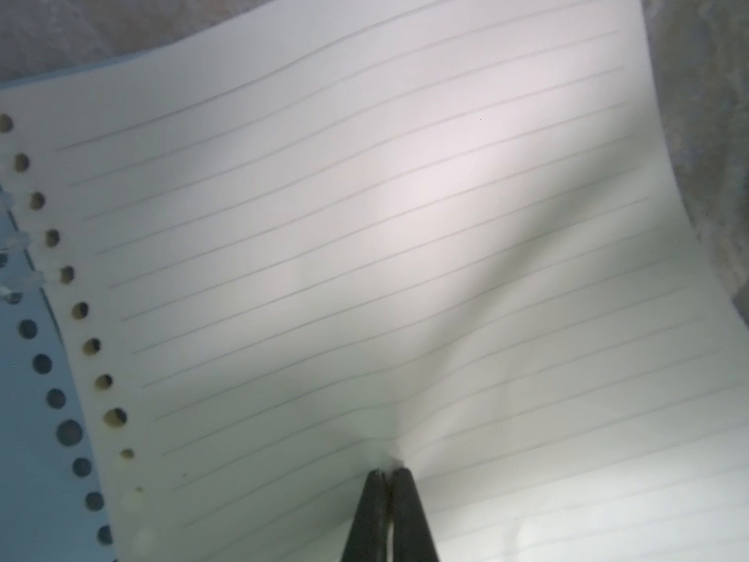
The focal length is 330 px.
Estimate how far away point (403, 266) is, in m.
0.086
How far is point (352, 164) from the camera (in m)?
0.084
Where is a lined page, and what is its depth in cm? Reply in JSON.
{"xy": [377, 255], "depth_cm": 8.6}
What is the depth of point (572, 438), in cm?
8.8
